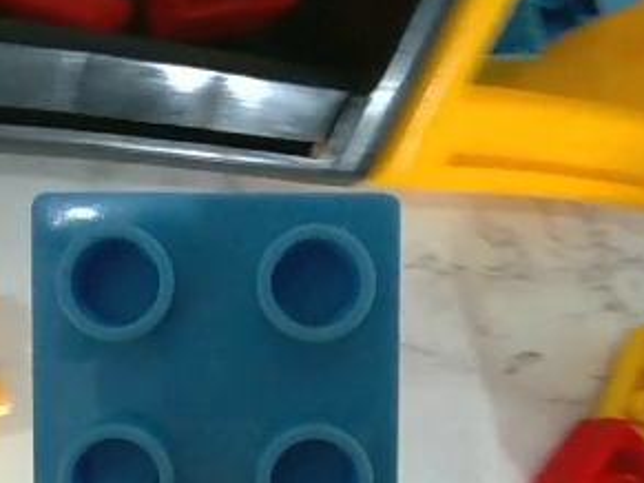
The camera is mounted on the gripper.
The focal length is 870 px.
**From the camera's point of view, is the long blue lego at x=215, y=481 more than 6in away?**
nope

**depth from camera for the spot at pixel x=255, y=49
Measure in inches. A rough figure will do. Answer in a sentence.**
The spot at pixel x=255, y=49 is at a depth of 9in.

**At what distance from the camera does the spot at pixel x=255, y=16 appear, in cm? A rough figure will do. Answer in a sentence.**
The spot at pixel x=255, y=16 appears at a camera distance of 22cm.

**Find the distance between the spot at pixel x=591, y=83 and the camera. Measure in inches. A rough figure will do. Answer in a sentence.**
Seen from the camera, the spot at pixel x=591, y=83 lies at a depth of 12in.

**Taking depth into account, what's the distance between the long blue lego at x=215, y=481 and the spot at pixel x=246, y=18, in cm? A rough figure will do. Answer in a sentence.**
The spot at pixel x=246, y=18 lies at a distance from the long blue lego at x=215, y=481 of about 16cm.

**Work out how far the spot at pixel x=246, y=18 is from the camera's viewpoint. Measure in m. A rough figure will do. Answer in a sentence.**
The spot at pixel x=246, y=18 lies at roughly 0.22m from the camera.

